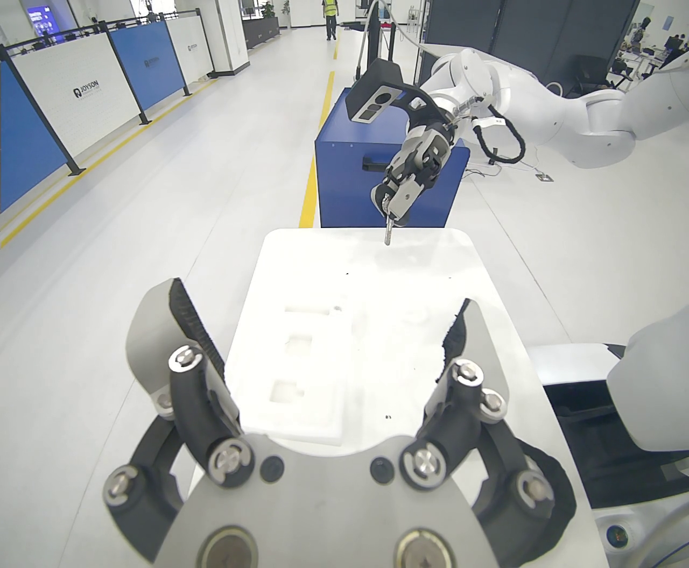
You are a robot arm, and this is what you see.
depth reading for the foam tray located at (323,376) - 45.1 centimeters
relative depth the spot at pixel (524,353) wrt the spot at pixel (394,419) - 6.8 centimeters
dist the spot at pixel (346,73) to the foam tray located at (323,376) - 593.1 centimeters
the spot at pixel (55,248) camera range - 174.5 centimeters
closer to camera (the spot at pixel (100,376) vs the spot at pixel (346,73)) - the spot at pixel (100,376)
